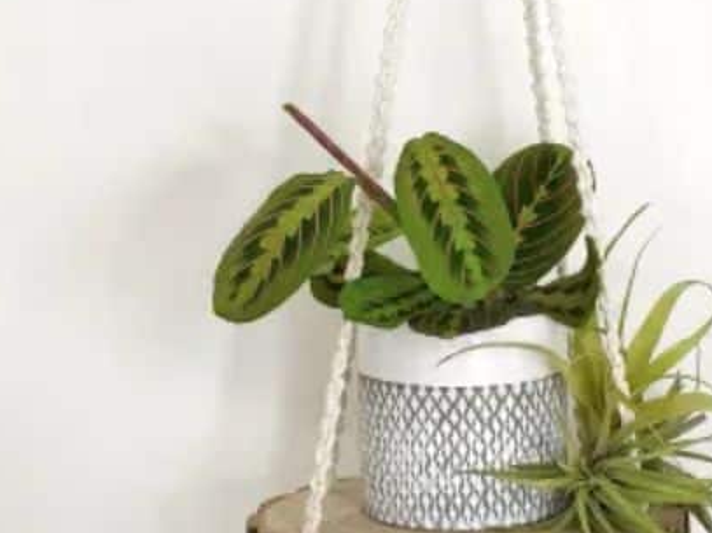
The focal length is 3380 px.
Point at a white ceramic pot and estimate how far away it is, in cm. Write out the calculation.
Pixel: (459, 425)
Edges: (364, 493), (567, 341)
Size in the image = √((567 - 364)² + (493 - 341)²) = 254 px
Real size ≈ 13.2 cm
Distance = focal length × real size / size in the image = 3380 × 13.2 / 254 = 175.7 cm
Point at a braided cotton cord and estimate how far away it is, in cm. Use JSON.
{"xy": [396, 27], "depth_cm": 181.5}
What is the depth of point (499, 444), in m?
1.75
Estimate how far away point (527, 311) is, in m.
1.77
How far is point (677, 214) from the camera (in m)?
1.93
